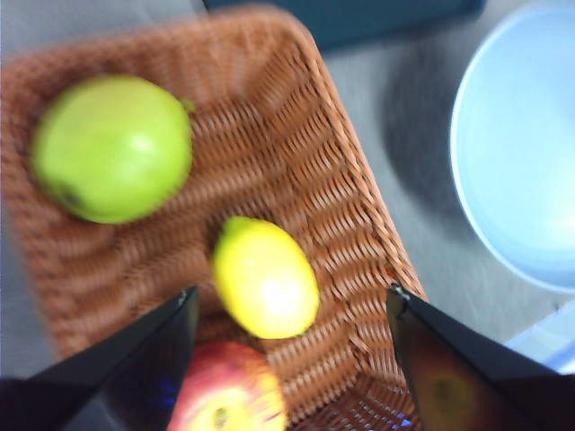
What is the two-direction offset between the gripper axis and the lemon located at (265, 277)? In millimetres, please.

left by 16 millimetres, down by 43 millimetres

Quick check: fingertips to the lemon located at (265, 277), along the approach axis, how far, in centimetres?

9.1 centimetres

